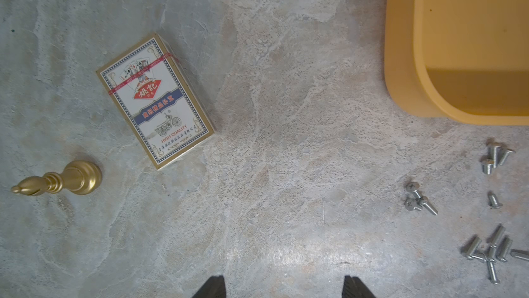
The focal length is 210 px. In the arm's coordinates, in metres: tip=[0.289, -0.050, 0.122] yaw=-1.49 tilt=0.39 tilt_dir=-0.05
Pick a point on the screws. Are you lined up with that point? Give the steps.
Screws: at (491, 253)
Where the gripper would land: (281, 206)
Offset right in the picture ≈ 0.209 m
Offset up in the picture ≈ -0.046 m
Picture right, in the arm's axes = (cos(yaw), sin(yaw)) = (cos(-1.49), sin(-1.49)) = (0.081, -0.997)
Picture up, in the arm's axes = (-sin(yaw), cos(yaw)) = (0.997, 0.081)
Move = offset right × picture right + offset up × picture up = 0.209 × (0.081, -0.997) + (-0.046) × (0.997, 0.081) = (-0.029, -0.212) m
Goal = tip + move = (0.289, -0.050) + (-0.029, -0.212) = (0.260, -0.262) m
Distance to move = √((-0.029)² + (-0.212)²) = 0.214 m
Lined up (within 0.02 m)? 0.214 ≥ 0.02, so no
